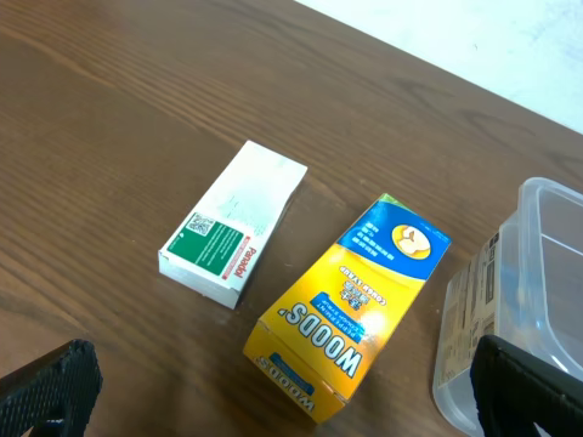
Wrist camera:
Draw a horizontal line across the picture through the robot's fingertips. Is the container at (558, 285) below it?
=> no
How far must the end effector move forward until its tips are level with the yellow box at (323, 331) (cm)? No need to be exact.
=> 8
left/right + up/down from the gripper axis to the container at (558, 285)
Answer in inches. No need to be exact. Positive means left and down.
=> [-7, 3]
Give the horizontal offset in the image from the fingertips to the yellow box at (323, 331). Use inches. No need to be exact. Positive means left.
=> -1
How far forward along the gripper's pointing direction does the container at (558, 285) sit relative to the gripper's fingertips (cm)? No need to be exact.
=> 13
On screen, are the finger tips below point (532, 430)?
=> no
